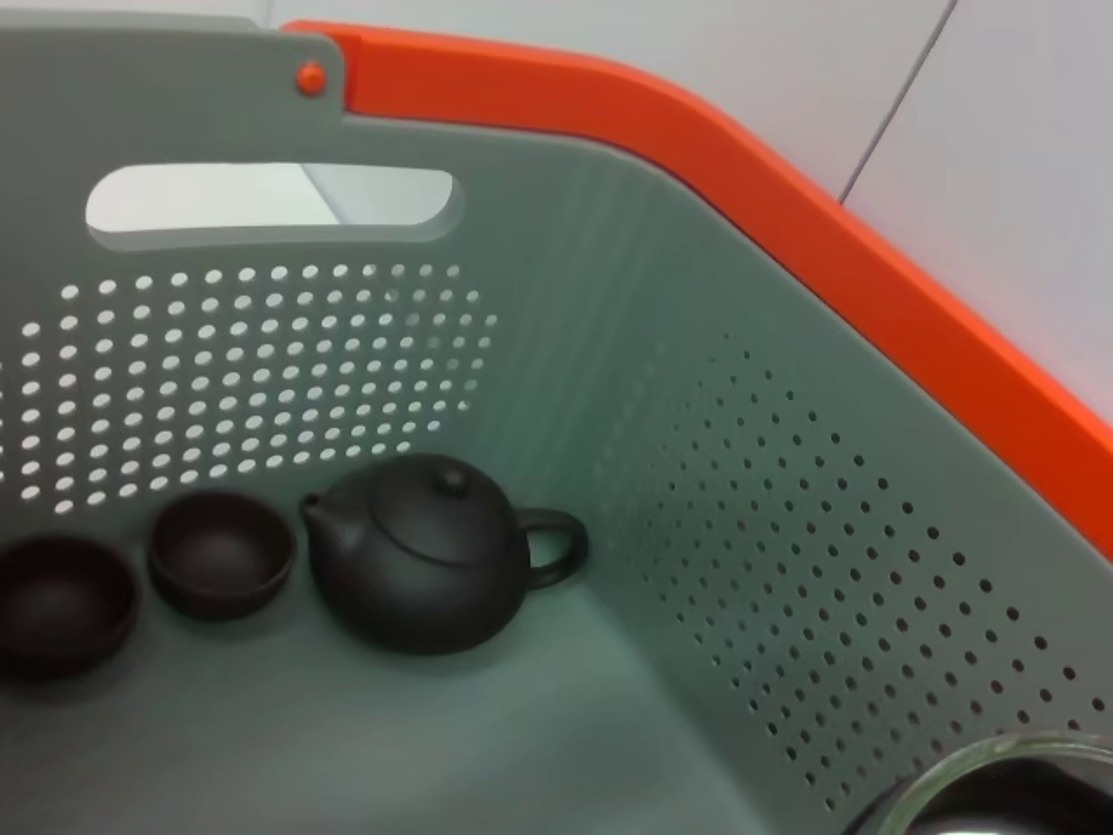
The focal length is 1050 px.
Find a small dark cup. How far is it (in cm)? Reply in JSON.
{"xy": [221, 548], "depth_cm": 36.6}
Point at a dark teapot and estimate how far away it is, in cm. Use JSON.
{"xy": [419, 547], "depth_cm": 35.3}
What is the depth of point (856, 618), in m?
0.330
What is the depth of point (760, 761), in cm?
37.1
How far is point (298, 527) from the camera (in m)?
0.393
